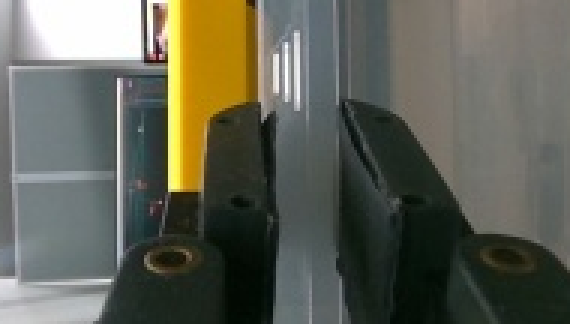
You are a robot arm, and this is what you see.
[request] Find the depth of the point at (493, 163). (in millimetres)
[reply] roughly 164 millimetres
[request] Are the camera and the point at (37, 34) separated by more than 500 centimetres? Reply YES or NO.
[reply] NO
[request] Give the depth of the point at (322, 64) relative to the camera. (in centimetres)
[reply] roughly 9.5 centimetres
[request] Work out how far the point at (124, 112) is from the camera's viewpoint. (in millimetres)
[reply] roughly 1677 millimetres
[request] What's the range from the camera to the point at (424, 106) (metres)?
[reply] roughly 0.165 metres
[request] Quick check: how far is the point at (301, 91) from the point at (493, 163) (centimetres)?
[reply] roughly 8.5 centimetres
